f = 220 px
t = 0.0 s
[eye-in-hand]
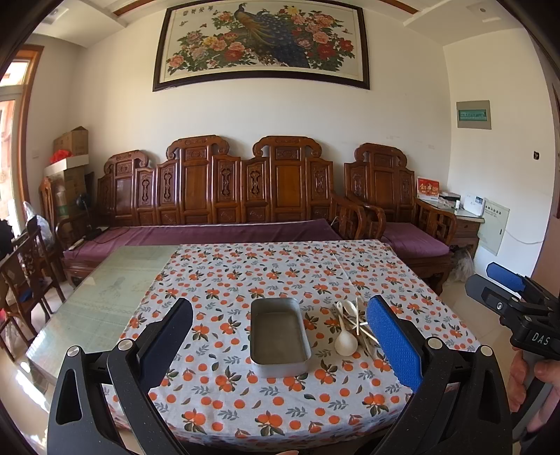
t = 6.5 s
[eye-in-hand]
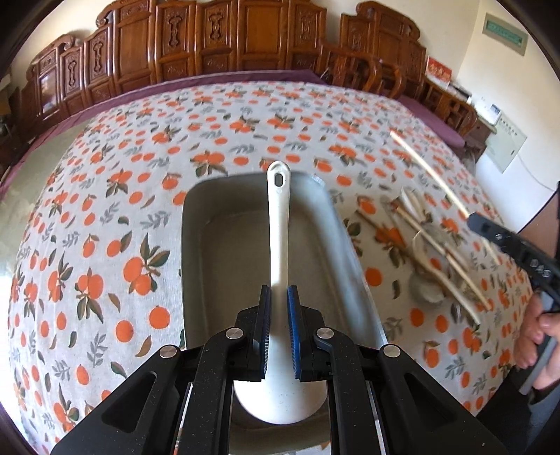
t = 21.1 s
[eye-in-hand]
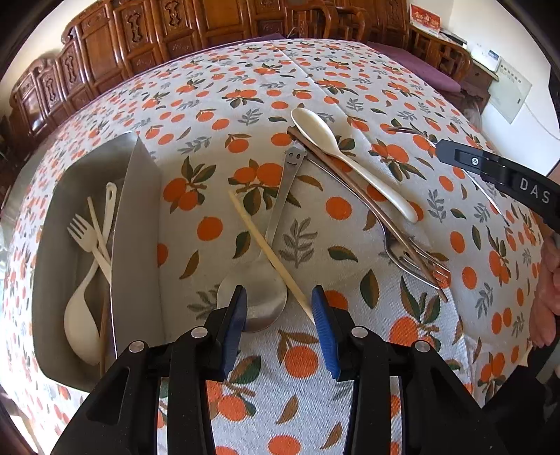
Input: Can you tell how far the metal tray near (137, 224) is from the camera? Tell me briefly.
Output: Approximately 124 millimeters.
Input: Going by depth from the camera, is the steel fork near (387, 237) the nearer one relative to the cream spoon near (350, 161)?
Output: yes
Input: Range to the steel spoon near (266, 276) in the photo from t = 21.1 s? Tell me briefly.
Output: Looks like 139 millimeters.
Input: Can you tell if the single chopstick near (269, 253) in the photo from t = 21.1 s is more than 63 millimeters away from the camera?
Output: yes
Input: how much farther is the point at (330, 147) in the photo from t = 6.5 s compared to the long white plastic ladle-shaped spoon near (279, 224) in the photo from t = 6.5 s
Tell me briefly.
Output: By about 199 millimeters.
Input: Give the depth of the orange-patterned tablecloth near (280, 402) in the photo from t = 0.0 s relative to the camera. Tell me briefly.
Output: About 318 millimeters.
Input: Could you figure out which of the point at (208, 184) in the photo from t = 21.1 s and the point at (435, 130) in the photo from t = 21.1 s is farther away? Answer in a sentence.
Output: The point at (435, 130) in the photo from t = 21.1 s is deeper.
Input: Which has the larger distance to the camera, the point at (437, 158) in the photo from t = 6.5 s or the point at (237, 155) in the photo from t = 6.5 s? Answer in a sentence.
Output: It would be the point at (437, 158) in the photo from t = 6.5 s.
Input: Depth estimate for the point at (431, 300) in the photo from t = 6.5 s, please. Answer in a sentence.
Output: It's 190 millimeters away.
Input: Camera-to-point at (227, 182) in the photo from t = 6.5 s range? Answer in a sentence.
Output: The depth is 181 millimeters.
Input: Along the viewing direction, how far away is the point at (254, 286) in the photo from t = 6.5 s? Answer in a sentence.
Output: The point at (254, 286) in the photo from t = 6.5 s sits about 183 millimeters away.
